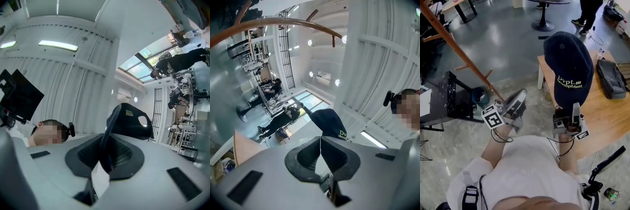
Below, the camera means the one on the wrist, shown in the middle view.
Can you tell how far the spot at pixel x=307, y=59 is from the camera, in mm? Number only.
5699
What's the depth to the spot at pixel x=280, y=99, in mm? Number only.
5367
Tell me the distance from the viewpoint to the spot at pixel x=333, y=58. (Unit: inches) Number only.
161.2
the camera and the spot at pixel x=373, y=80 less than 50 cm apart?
nope
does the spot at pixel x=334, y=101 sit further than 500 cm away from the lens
nope
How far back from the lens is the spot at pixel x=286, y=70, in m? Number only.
5.322
